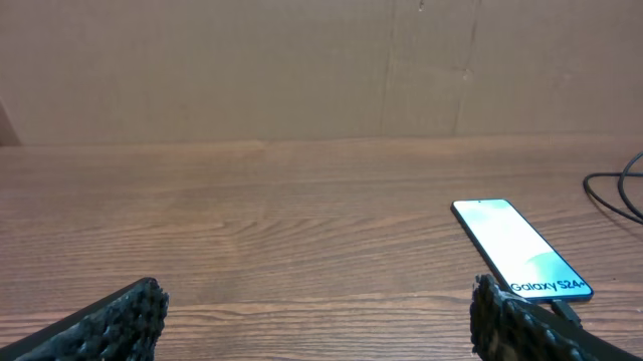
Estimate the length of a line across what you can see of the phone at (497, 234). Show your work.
Actual size ~ 15.5 cm
Edge pixels: (464, 200), (560, 299)
Apparent size = sqrt((560 - 464)**2 + (299 - 200)**2) = 138 px
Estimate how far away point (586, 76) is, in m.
0.603
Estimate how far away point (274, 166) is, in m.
0.525
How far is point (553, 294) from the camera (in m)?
0.293
